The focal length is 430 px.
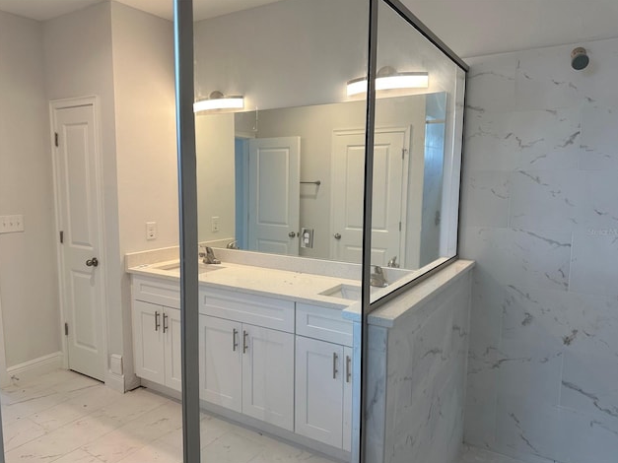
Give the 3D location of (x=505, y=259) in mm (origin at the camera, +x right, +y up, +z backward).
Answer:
(1056, -151, -2311)

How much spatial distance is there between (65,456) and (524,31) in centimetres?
327

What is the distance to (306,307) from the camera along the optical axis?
2148 mm

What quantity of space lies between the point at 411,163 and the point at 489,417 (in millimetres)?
1492

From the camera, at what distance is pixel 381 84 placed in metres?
2.05

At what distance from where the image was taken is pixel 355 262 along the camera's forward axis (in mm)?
2517

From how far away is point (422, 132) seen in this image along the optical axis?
2.34 metres

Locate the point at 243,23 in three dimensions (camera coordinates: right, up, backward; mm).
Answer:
(-364, 1167, -2405)

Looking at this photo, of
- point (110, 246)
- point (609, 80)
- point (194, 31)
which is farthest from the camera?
point (110, 246)

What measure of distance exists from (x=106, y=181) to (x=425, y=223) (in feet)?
6.85

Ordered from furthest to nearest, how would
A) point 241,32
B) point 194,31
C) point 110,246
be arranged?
point 110,246, point 241,32, point 194,31

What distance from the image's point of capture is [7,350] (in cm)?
304

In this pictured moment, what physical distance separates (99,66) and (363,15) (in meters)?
1.75

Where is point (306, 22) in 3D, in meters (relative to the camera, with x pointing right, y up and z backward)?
(-0.02, 1.28, -2.63)

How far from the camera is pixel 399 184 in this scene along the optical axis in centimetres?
231

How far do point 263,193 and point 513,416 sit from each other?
191 centimetres

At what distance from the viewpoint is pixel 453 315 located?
2146mm

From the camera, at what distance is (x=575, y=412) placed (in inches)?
86.5

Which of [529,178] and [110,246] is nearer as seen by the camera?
[529,178]

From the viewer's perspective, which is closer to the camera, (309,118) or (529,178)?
(529,178)

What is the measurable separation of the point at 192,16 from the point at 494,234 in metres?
1.91

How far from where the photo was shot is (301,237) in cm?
271

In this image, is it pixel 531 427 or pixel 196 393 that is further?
pixel 531 427
